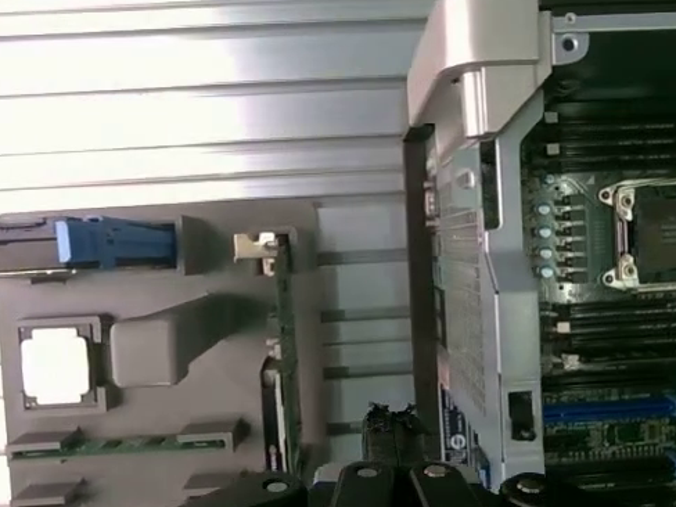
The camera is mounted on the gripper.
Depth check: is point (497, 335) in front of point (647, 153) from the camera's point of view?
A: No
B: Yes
B
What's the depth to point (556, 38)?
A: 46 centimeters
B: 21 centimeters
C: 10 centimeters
B
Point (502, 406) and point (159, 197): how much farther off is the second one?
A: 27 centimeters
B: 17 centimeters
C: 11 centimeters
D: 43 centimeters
B
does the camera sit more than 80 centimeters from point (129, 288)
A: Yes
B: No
B
